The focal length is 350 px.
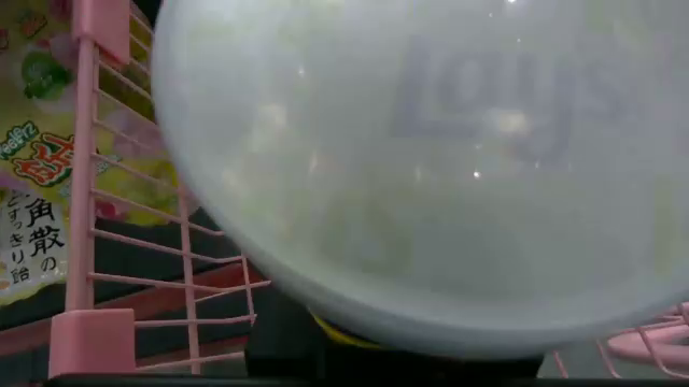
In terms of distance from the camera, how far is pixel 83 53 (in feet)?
0.608

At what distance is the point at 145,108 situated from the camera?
27.3 cm

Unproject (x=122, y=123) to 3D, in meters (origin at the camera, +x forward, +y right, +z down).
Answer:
(0.269, -0.169, -0.054)

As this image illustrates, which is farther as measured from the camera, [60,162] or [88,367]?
[60,162]

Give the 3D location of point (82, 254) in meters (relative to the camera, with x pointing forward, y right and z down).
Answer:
(0.145, -0.108, 0.025)

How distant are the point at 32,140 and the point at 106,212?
95mm

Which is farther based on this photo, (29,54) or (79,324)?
(29,54)

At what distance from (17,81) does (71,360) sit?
229 millimetres

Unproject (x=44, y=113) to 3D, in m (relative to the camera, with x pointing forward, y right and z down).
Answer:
(0.256, -0.218, -0.058)

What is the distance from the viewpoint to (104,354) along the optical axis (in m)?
0.136

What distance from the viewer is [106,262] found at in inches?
15.84

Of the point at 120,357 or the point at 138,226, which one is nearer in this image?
the point at 120,357

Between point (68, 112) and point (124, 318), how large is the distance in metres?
0.190

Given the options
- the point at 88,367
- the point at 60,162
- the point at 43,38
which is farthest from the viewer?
the point at 60,162

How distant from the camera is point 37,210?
0.418 m

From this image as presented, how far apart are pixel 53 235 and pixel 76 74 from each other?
0.266 meters

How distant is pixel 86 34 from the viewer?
0.188 metres

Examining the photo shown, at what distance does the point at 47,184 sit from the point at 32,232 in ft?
0.537

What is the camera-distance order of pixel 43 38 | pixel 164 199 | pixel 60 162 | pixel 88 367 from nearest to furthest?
1. pixel 88 367
2. pixel 43 38
3. pixel 60 162
4. pixel 164 199

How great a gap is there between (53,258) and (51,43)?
0.278 metres

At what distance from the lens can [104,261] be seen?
15.88 inches

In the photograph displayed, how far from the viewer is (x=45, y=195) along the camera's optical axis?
0.316 metres

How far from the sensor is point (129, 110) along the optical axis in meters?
0.266
